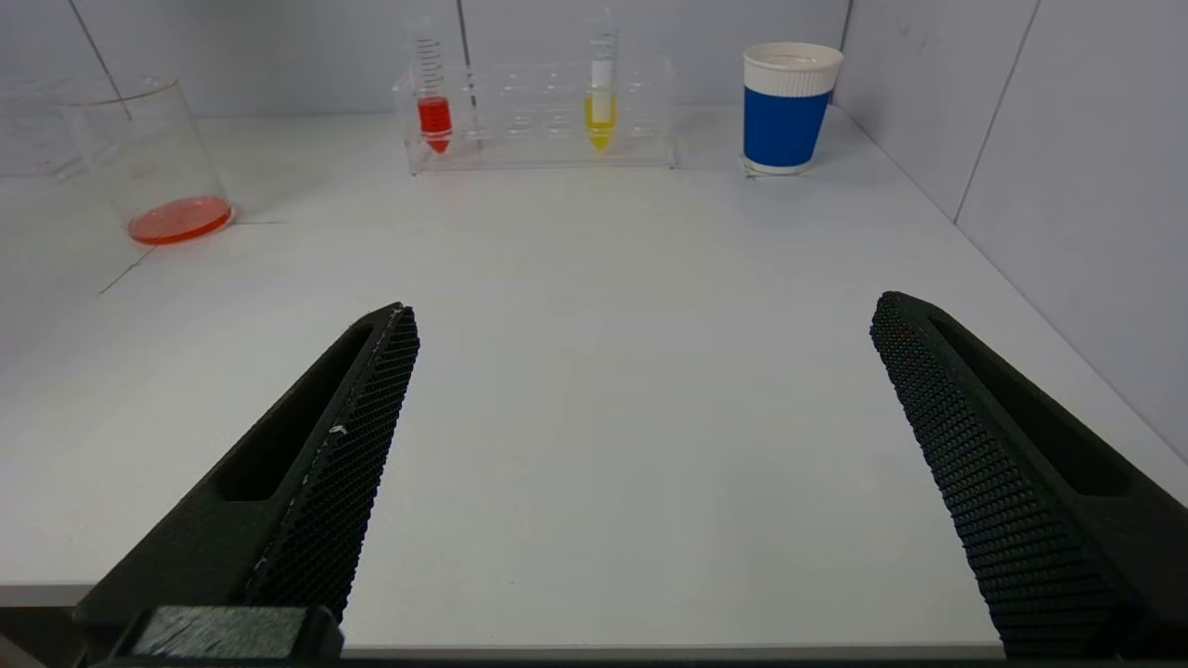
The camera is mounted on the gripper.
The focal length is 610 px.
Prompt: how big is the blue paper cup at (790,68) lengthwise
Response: 10.9 centimeters

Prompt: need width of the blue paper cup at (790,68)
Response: 6.3 centimeters

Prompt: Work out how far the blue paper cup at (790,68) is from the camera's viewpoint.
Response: 45.3 centimeters

